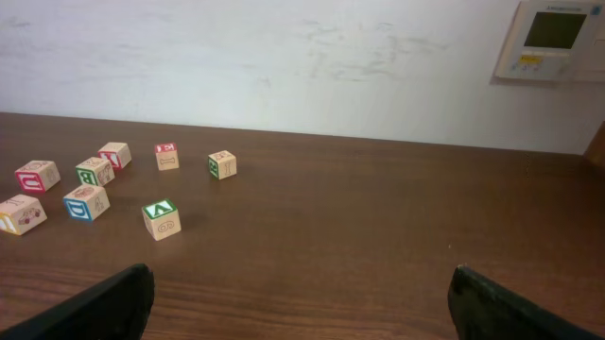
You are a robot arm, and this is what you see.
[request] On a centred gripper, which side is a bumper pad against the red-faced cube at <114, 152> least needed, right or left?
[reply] right
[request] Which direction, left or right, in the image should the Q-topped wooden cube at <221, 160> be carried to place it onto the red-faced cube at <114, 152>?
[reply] left
